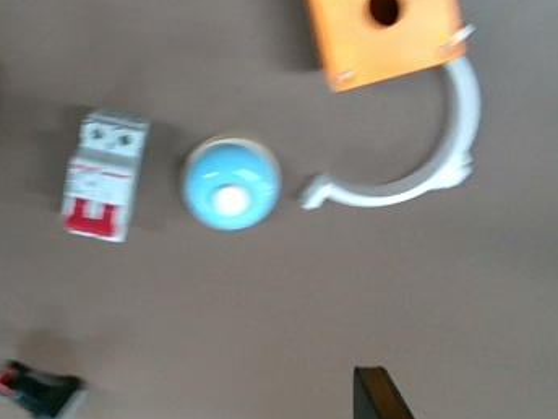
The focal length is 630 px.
Query: Would the dome button go between two walls 100 millimetres apart? Yes or no? Not visible? Then just say skip.
Result: yes
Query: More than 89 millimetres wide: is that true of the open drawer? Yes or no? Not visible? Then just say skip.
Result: skip
